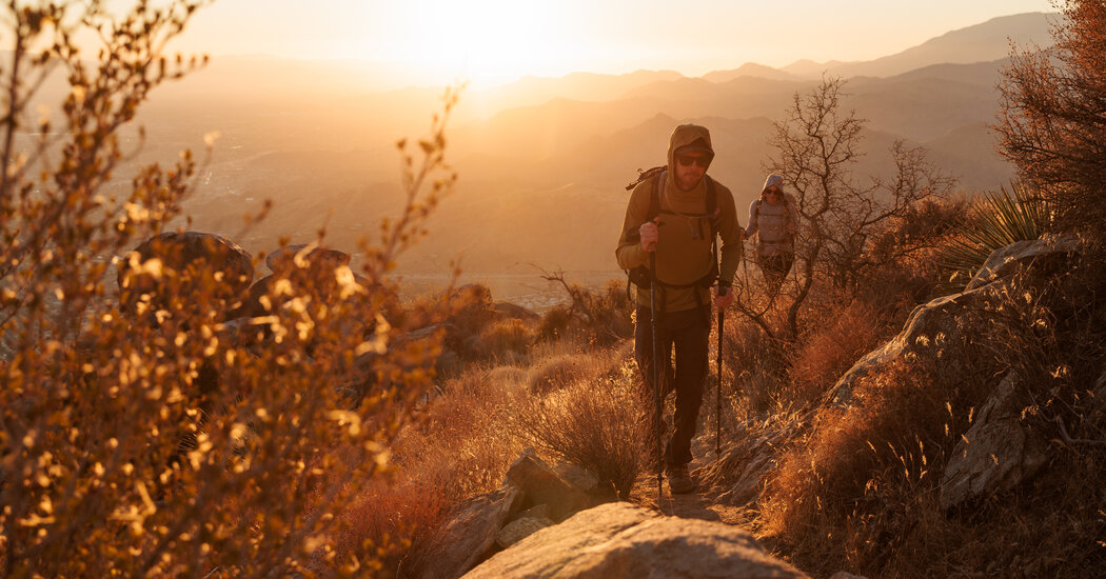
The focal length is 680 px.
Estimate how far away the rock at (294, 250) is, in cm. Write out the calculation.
Edge pixels: (265, 261), (350, 255)
Real size: about 27.3 cm
Size in the image = sqrt((350 - 265)^2 + (261 - 255)^2) = 85 px
Depth = focal length * real size / size in the image = 680 * 27.3 / 85 = 218.4 cm
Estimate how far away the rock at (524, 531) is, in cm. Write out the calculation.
Edge pixels: (496, 543), (548, 517)
Real size: about 31.6 cm
Size in the image = sqrt((548 - 496)^2 + (543 - 517)^2) = 58 px
Depth = focal length * real size / size in the image = 680 * 31.6 / 58 = 370.5 cm
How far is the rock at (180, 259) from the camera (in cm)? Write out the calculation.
Edge pixels: (120, 265), (244, 306)
Real size: about 37.7 cm
Size in the image = sqrt((244 - 120)^2 + (306 - 265)^2) = 131 px
Depth = focal length * real size / size in the image = 680 * 37.7 / 131 = 195.7 cm
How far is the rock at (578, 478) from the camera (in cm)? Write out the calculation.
Edge pixels: (555, 465), (598, 486)
Real size: about 32.5 cm
Size in the image = sqrt((598 - 555)^2 + (486 - 465)^2) = 48 px
Depth = focal length * real size / size in the image = 680 * 32.5 / 48 = 460.4 cm
